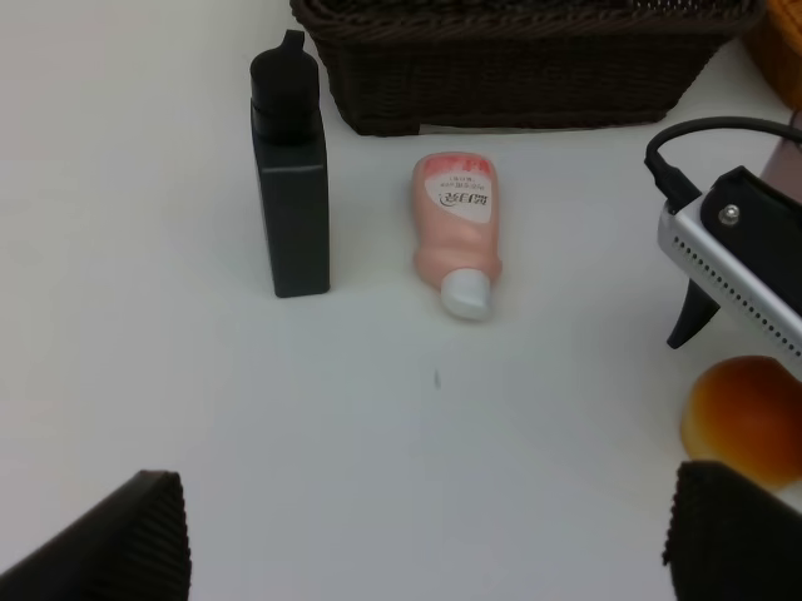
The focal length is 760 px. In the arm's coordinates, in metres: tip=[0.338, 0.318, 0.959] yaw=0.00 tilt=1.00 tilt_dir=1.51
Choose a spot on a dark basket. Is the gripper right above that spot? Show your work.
Dark basket: pixel (410, 63)
Spot straight below the gripper: below the image
Offset right in the image ≈ 0.019 m
Offset up in the image ≈ 0.344 m
Image right, in the arm's axes = (cos(yaw), sin(yaw)) = (cos(0.00), sin(0.00)) = (1.000, 0.000)
Image up, in the arm's axes = (-sin(yaw), cos(yaw)) = (0.000, 1.000)
Move = offset right × image right + offset up × image up = 0.019 × (1.000, 0.000) + 0.344 × (0.000, 1.000) = (0.019, 0.344) m
Target = tip + move = (0.338, 0.318) + (0.019, 0.344) = (0.357, 0.662) m
Length of the move = √(0.019² + 0.344²) = 0.345 m
Lined up (within 0.02 m)? 0.345 ≥ 0.02, so no
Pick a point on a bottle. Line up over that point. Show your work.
Bottle: pixel (285, 88)
Spot straight below the gripper: below the image
Offset right in the image ≈ -0.046 m
Offset up in the image ≈ 0.237 m
Image right, in the arm's axes = (cos(yaw), sin(yaw)) = (cos(0.00), sin(0.00)) = (1.000, 0.000)
Image up, in the arm's axes = (-sin(yaw), cos(yaw)) = (0.000, 1.000)
Move = offset right × image right + offset up × image up = -0.046 × (1.000, 0.000) + 0.237 × (0.000, 1.000) = (-0.046, 0.237) m
Target = tip + move = (0.338, 0.318) + (-0.046, 0.237) = (0.292, 0.555) m
Length of the move = √((-0.046)² + 0.237²) = 0.241 m
Lined up to begin with (within 0.02 m)? 0.241 ≥ 0.02, so no
